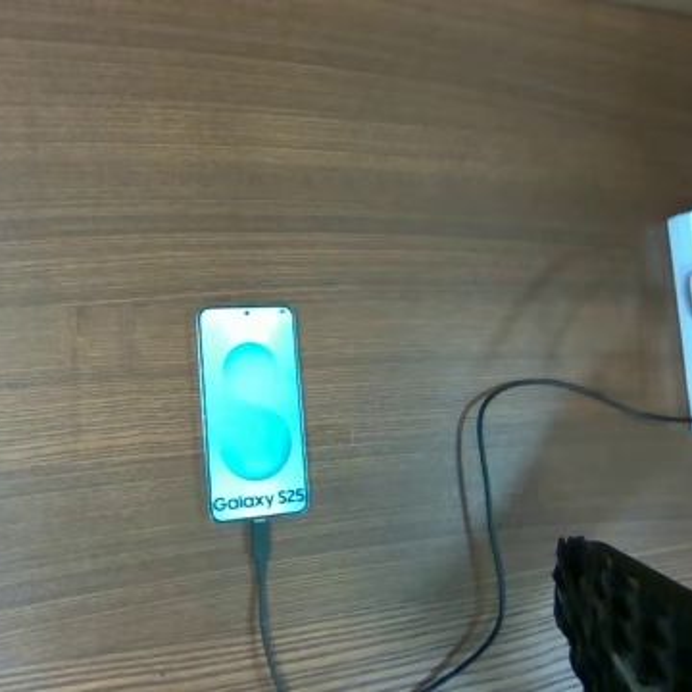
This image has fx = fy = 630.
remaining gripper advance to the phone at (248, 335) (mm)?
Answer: Approx. 325 mm
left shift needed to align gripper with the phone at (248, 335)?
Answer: Yes
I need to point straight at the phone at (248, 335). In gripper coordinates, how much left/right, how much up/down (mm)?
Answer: 20 mm to the left, 112 mm down
